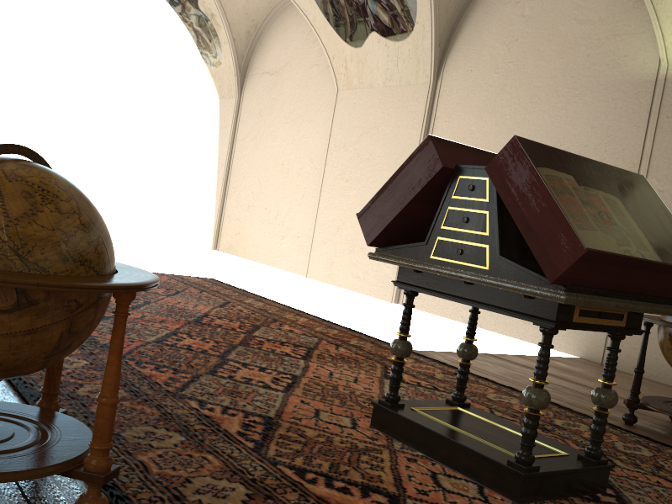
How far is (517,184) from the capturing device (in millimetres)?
3930

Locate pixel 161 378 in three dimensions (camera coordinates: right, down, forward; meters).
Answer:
(-1.25, 0.91, 5.39)

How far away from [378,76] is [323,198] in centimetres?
292

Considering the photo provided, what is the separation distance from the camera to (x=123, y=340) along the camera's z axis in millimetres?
3011

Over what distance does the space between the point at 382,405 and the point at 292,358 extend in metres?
2.18

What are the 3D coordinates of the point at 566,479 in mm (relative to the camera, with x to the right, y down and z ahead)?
(1303, 1284, 4154)

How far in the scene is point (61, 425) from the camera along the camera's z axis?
3.38 meters

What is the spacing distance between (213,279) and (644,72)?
24.3ft

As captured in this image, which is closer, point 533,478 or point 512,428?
point 533,478

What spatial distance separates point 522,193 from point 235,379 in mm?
2833

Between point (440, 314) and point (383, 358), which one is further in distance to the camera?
point (440, 314)

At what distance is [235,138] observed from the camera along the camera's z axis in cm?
2031

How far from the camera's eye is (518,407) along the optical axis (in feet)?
21.1

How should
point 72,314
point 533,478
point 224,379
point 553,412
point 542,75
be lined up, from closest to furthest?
point 72,314, point 533,478, point 224,379, point 553,412, point 542,75

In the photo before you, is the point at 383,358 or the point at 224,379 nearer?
the point at 224,379

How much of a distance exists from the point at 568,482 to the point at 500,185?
1726 mm

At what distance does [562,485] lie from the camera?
13.6 feet

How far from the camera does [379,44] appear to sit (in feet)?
48.7

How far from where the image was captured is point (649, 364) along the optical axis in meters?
9.73

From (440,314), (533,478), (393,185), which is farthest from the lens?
(440,314)

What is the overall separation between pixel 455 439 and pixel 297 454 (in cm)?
95

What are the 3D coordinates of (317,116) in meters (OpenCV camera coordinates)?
(-0.42, -3.10, 17.17)

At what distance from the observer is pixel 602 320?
13.5ft
